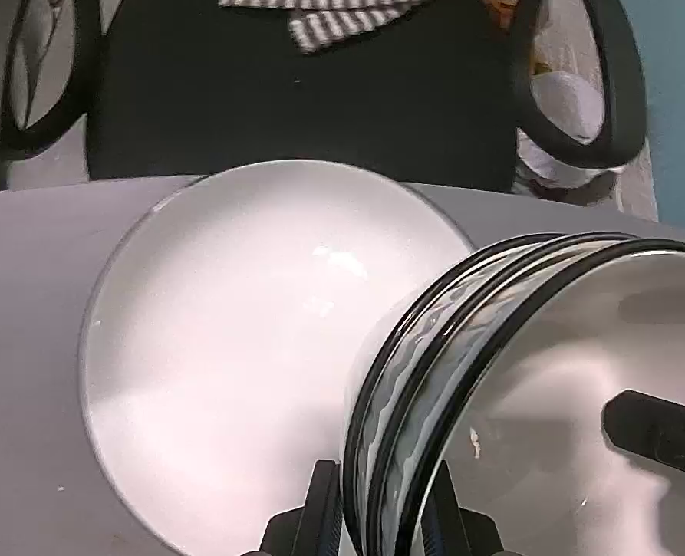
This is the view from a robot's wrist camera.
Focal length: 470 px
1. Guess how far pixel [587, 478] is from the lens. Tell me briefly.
Maybe 4.8in.
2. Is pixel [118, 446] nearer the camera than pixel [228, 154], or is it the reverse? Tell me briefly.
Pixel [118, 446], it seems.
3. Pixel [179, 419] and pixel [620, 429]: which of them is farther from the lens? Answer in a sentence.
Pixel [179, 419] is further.
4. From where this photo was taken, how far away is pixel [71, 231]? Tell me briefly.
About 7.6in from the camera.
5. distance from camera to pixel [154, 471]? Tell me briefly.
Somewhere near 6.5in.
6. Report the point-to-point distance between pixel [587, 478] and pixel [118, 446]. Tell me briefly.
roughly 6.7in
